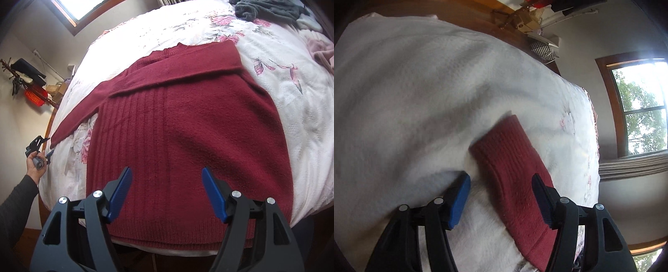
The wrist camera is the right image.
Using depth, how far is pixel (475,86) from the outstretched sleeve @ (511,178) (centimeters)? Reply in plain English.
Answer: Going straight from pixel (475,86) to the outstretched sleeve @ (511,178) covers 10.5 centimeters.
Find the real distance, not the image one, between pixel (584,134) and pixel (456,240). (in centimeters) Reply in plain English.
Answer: The segment joining pixel (584,134) and pixel (456,240) has a length of 73.3 centimeters.
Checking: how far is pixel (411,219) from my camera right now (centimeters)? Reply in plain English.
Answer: From the viewpoint of this photo, pixel (411,219) is 5.3 centimeters away.
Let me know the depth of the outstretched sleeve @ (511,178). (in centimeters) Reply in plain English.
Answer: In camera coordinates, the outstretched sleeve @ (511,178) has a depth of 13.7 centimeters.
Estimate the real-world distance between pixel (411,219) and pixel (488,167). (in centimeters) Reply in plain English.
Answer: The distance of pixel (411,219) from pixel (488,167) is about 8.2 centimeters.
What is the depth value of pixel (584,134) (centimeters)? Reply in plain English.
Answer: The camera's distance to pixel (584,134) comes out to 60.3 centimeters.
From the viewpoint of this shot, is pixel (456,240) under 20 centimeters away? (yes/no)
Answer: yes
